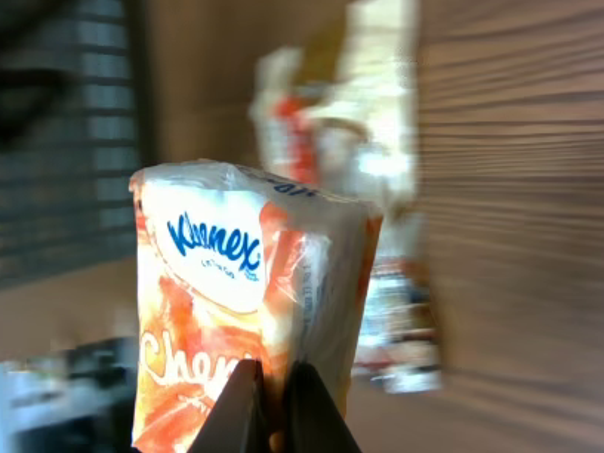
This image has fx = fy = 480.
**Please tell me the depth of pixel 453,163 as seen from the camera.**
0.239 m

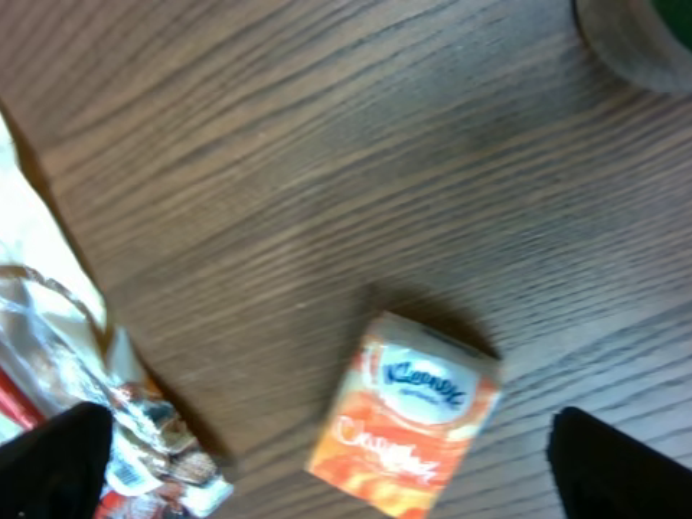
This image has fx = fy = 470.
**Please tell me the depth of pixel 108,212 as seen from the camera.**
0.212 m

